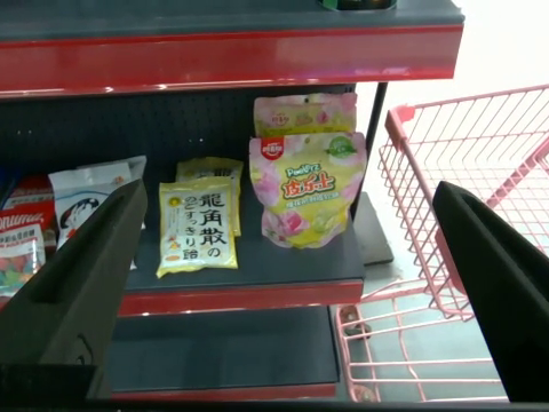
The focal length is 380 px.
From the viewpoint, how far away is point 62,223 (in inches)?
24.17

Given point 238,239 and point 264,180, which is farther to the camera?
point 238,239

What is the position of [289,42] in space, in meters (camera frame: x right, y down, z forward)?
(0.011, -0.120, 0.275)

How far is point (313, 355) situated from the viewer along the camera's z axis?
927 millimetres

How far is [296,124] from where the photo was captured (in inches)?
23.19

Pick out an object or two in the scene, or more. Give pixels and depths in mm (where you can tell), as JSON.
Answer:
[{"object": "cart", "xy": [514, 182]}, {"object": "candy bags", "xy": [309, 188], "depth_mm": 564}]

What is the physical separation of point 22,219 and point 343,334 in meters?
0.82

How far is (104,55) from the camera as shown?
26.8 cm

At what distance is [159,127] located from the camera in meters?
0.70

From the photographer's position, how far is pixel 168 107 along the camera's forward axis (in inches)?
26.59

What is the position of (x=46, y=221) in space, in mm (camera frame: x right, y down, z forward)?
(-391, 27, 618)

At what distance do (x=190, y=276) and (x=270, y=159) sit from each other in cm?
23.1

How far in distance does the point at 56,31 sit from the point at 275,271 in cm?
45.3

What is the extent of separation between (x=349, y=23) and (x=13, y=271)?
0.62m

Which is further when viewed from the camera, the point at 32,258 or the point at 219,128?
the point at 219,128

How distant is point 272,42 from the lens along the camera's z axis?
0.899ft

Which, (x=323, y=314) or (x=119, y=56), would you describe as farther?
(x=323, y=314)

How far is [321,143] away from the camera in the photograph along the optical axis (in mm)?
546
